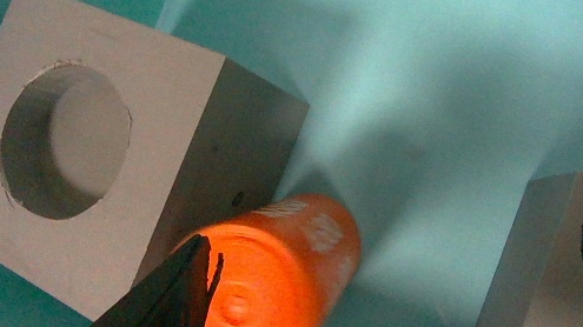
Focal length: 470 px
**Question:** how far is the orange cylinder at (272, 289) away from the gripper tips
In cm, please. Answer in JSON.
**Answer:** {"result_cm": 4}

